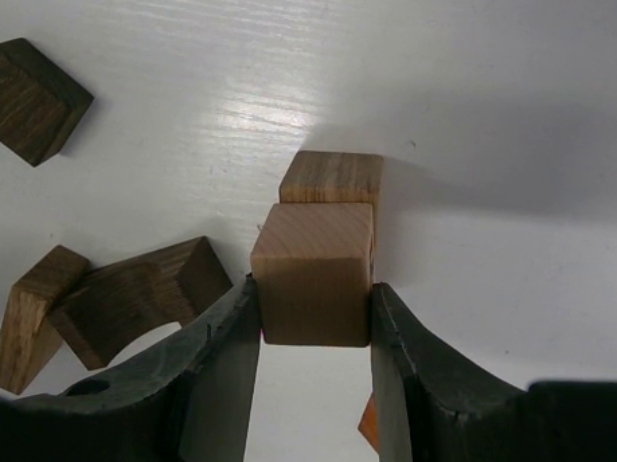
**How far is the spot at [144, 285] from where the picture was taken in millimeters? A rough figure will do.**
206 mm

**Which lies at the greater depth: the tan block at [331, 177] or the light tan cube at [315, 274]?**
The tan block

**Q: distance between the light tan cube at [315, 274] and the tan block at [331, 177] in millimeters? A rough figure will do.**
39 mm

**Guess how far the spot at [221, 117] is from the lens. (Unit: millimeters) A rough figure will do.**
181 mm

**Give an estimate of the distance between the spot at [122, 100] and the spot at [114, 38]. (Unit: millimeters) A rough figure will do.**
20 mm

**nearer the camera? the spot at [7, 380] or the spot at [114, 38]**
The spot at [114, 38]

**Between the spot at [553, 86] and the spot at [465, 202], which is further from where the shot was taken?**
The spot at [465, 202]

